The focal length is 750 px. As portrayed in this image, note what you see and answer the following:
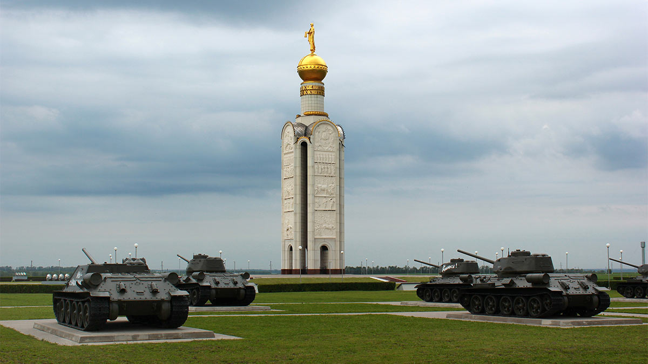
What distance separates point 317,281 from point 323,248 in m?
17.0

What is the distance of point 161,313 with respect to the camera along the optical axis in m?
19.1

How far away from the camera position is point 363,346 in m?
16.7

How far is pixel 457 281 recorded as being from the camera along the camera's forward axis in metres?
34.6

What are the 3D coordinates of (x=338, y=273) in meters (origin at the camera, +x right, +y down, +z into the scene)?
(1.43, 9.15, 74.75)

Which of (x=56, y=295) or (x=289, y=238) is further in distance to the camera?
(x=289, y=238)

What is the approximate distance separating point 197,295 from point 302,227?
45124 mm

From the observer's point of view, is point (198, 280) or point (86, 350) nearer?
point (86, 350)

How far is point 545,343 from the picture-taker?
56.2ft

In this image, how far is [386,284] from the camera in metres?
55.4

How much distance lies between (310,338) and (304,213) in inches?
2246

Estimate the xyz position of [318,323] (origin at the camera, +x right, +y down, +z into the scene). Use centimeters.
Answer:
(-17, 428, 2256)

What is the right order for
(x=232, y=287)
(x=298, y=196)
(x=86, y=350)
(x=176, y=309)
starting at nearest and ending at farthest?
(x=86, y=350) < (x=176, y=309) < (x=232, y=287) < (x=298, y=196)

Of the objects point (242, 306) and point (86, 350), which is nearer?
point (86, 350)

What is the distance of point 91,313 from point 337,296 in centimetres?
2538

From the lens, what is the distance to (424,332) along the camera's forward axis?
19812 mm

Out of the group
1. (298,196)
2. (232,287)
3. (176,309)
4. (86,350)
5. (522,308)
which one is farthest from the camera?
(298,196)

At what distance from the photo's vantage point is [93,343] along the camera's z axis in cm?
1697

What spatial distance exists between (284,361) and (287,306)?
1736 cm

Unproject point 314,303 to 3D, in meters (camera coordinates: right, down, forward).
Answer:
(-0.43, 5.55, 34.06)

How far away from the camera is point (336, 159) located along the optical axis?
7500 centimetres

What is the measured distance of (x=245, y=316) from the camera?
2531 cm

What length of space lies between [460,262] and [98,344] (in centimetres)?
2269
